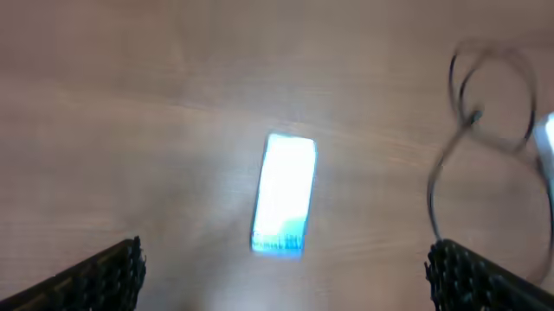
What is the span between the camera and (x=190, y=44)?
1.312ft

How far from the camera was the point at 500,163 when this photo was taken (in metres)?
0.50

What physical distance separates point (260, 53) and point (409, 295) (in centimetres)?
43.9

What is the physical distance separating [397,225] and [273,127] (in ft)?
0.81

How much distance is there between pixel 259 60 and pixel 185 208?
23.8 centimetres

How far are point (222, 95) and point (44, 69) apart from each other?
0.23m

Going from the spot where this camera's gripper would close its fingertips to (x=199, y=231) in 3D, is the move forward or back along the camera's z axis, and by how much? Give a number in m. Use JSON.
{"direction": "forward", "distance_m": 0.282}

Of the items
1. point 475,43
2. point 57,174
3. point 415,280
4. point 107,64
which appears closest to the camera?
point 57,174

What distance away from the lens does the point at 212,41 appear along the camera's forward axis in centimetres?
40.7

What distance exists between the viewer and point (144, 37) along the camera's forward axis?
388 millimetres

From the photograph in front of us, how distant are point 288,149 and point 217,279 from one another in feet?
0.67

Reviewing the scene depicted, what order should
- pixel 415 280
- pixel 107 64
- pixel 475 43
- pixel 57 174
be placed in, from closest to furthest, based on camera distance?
pixel 57 174, pixel 107 64, pixel 415 280, pixel 475 43

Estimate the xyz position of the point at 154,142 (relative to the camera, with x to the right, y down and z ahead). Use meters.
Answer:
(-0.165, -0.018, 0.376)

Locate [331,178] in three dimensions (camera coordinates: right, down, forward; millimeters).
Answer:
(80, 34, 424)

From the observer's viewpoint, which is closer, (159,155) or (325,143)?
(159,155)

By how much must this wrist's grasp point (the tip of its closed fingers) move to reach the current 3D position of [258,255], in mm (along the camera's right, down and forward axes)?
(-26, 104, 295)

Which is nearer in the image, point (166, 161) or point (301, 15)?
point (166, 161)

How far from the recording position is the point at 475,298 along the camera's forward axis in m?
0.07

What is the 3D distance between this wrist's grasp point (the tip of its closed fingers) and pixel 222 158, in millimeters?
309

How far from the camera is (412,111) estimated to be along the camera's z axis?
1.534ft

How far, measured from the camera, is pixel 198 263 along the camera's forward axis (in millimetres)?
373

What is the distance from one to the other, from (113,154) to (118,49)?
0.469 feet

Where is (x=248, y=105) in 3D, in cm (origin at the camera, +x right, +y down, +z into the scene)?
(-4.2, -7.3, 40.9)

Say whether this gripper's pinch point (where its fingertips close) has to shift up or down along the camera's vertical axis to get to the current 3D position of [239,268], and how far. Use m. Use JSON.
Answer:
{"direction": "down", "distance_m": 0.120}

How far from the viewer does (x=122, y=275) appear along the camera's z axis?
3.33 inches

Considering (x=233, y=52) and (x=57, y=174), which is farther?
(x=233, y=52)

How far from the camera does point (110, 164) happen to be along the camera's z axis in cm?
36.2
